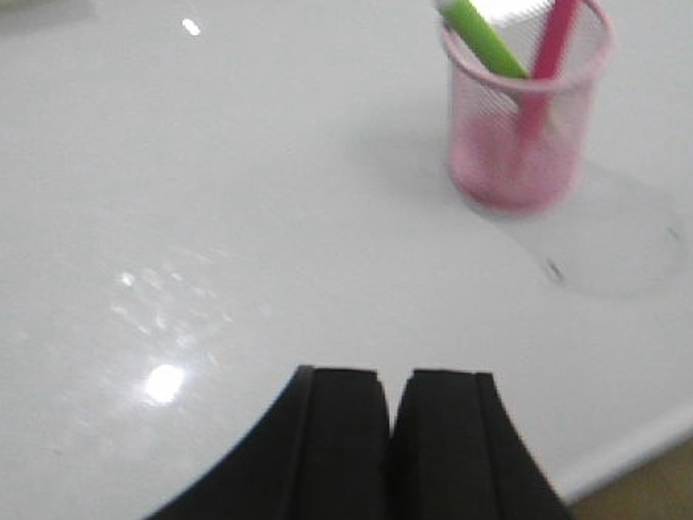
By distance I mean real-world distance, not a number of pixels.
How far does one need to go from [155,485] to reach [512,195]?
0.799ft

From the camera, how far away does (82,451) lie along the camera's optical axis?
37.7 centimetres

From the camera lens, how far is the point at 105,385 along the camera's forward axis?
0.40 metres

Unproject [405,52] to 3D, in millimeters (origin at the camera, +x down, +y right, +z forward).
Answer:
(-146, 42, 530)

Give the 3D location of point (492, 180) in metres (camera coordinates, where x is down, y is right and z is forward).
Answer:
(-0.046, 0.084, 0.425)

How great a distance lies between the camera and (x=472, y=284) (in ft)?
1.36

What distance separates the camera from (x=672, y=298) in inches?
15.71

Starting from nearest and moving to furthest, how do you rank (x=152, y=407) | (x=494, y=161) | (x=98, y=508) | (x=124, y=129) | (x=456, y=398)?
(x=456, y=398) → (x=98, y=508) → (x=152, y=407) → (x=494, y=161) → (x=124, y=129)

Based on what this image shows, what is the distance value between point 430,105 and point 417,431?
42.2cm

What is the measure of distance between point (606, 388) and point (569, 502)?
0.06 metres

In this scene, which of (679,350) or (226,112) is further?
(226,112)

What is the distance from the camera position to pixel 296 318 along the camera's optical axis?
41.2cm

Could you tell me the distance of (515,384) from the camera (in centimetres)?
37.8

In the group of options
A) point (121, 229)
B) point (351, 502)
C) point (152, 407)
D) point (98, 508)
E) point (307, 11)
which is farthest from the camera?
point (307, 11)

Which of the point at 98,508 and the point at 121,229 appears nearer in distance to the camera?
the point at 98,508

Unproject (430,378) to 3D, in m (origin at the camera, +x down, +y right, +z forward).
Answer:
(0.018, 0.012, 0.111)

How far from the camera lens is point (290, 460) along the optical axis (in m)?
0.09

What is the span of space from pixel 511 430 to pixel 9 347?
14.75 inches

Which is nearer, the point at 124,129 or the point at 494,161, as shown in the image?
the point at 494,161

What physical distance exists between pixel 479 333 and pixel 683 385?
105 mm

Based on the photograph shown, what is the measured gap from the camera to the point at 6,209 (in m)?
0.47

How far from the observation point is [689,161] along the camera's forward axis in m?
0.45

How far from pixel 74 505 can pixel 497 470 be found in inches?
12.63
